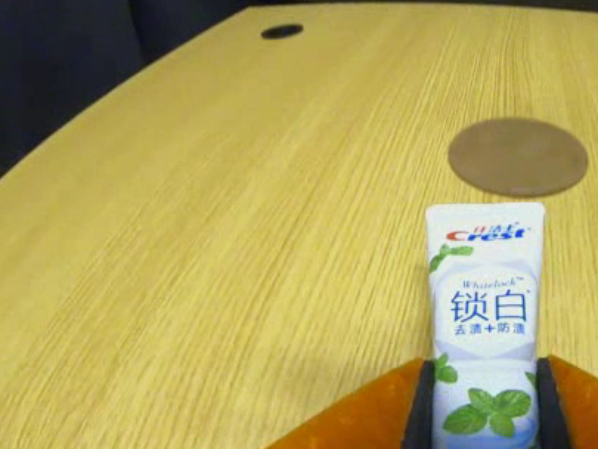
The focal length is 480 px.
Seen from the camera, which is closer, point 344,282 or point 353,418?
point 353,418

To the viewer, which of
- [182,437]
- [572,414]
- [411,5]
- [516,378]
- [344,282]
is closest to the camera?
[572,414]

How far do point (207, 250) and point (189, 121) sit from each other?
16.6 centimetres

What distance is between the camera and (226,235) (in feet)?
0.848

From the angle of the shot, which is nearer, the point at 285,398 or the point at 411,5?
the point at 285,398

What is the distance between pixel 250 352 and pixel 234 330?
0.016 meters

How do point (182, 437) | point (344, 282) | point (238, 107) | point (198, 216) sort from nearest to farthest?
point (182, 437) → point (344, 282) → point (198, 216) → point (238, 107)

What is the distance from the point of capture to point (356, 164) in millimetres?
283

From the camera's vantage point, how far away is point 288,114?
35.0 centimetres

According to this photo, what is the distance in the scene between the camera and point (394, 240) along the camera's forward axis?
9.02 inches

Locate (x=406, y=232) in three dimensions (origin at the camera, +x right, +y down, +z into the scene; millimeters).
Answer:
(53, 5, 231)

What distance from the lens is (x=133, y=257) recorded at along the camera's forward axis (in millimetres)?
260

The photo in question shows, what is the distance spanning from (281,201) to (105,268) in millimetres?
115

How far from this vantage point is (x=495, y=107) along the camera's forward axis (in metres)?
0.307

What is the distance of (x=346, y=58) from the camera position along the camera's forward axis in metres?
0.424

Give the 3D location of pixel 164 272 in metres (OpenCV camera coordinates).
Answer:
(-0.074, 0.029, 0.247)

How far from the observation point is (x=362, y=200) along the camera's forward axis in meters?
0.257

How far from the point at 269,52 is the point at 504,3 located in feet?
1.040

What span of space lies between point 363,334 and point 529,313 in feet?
0.252

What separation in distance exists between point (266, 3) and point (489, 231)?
2.016ft

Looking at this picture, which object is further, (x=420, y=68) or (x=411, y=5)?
(x=411, y=5)

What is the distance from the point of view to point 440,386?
0.434 ft

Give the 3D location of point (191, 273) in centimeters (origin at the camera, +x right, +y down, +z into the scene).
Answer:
(-5.8, 2.9, 24.2)
